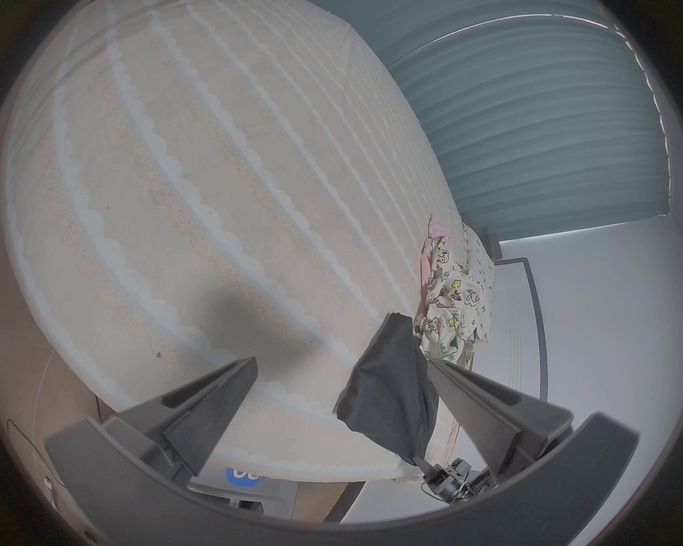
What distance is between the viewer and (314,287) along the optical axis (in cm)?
20.1

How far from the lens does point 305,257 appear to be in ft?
0.65

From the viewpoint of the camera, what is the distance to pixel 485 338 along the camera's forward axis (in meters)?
0.89

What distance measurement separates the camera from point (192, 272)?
11.6 cm

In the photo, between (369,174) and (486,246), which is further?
(486,246)

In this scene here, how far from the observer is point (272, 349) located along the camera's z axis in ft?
0.51

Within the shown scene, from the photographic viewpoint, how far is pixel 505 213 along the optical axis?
3.993 ft

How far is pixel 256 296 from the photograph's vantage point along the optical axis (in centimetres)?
15.3

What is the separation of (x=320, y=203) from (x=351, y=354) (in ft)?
0.65

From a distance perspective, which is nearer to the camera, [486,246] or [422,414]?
[422,414]

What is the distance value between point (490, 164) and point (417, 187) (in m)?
1.18

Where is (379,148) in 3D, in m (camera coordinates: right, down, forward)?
(0.087, -0.285, 0.365)

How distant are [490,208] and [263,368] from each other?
1.87m

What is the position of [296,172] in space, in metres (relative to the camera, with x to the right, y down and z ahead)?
(-0.052, -0.119, 0.198)

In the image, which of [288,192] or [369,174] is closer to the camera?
[288,192]

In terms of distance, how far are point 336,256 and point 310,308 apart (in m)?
0.07

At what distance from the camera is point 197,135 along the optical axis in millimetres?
117

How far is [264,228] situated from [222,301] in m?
0.08

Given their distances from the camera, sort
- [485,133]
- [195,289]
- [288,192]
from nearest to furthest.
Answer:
[195,289] → [288,192] → [485,133]

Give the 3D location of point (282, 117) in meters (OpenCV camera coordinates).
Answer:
(-0.075, -0.202, 0.187)

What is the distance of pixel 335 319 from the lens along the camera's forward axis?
0.715 ft

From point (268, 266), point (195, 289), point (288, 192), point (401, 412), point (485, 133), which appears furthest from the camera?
point (485, 133)

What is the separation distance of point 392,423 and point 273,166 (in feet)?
1.28
